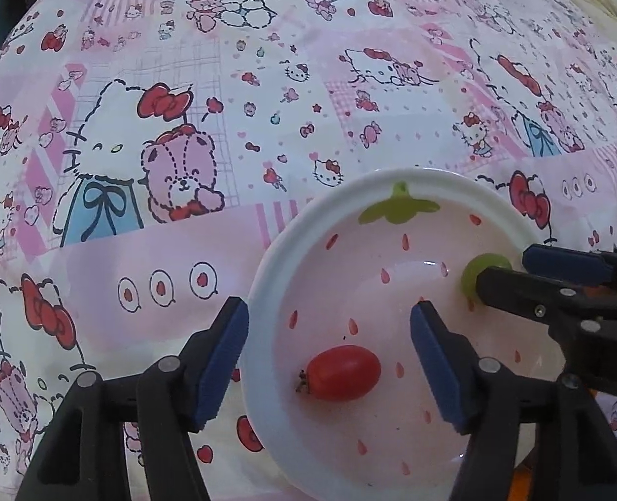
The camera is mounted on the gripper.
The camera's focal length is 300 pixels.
**Any tomato in view?**
Yes.

**Any plate in view?**
Yes.

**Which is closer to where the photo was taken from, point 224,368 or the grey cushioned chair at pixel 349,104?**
I can't tell, because I don't see any grey cushioned chair.

